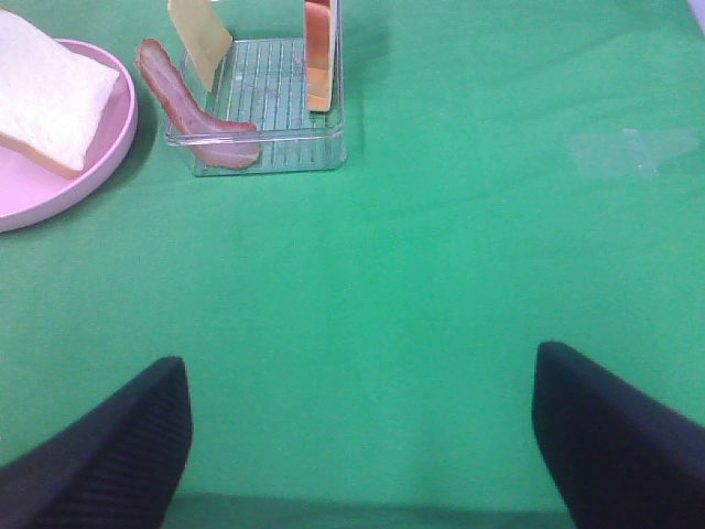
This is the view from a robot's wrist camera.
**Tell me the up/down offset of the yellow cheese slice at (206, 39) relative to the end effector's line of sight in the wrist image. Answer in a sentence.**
The up/down move of the end effector in its own frame that lines it up with the yellow cheese slice at (206, 39) is 6.7 centimeters up.

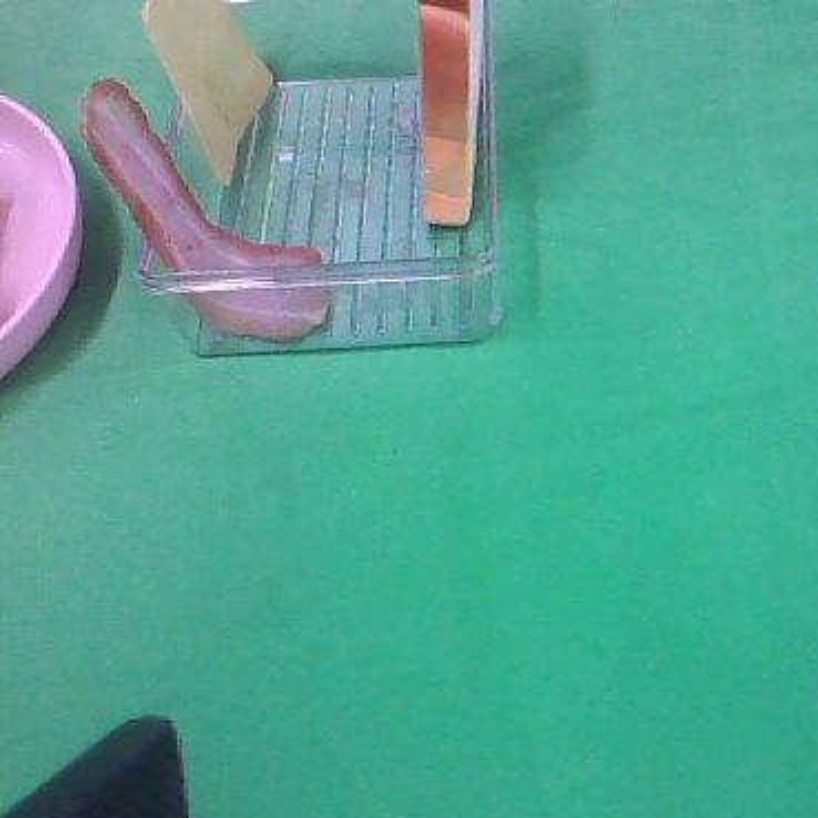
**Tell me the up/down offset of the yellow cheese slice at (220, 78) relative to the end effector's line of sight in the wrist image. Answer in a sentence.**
The up/down move of the end effector in its own frame that lines it up with the yellow cheese slice at (220, 78) is 6.7 centimeters up.

